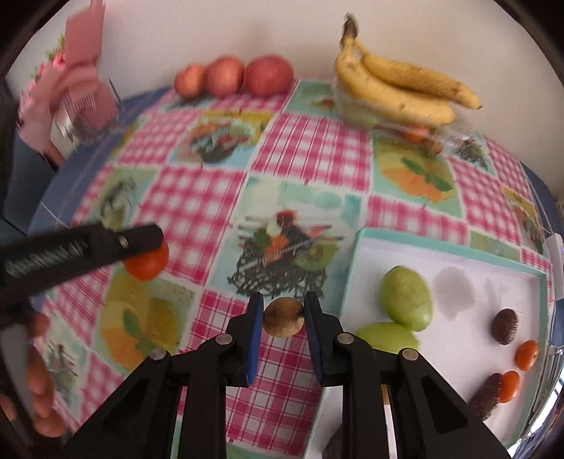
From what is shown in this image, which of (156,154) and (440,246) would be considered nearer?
(440,246)

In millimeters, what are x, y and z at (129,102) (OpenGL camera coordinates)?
(-401, 369, -376)

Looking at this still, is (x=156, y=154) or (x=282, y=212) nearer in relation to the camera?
(x=282, y=212)

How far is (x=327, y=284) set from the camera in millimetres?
174

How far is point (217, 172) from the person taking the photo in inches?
8.89

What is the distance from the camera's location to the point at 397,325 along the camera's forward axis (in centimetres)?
12.6

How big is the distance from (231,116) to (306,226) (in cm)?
20.7

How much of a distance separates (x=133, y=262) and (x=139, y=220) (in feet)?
0.372

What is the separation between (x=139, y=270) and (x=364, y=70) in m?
0.297

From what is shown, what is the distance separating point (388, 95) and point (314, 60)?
0.198 meters

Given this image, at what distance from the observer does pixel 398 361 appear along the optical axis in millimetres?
64

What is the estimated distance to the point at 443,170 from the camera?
0.207m

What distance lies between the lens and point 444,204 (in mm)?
186

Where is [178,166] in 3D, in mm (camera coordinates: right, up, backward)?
(-128, 96, -237)

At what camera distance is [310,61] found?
0.280 m

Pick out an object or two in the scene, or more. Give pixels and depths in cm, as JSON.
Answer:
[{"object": "brown fruit", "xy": [283, 316], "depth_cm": 11.8}]

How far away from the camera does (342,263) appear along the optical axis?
17.9cm

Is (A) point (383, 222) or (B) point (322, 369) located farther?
(A) point (383, 222)
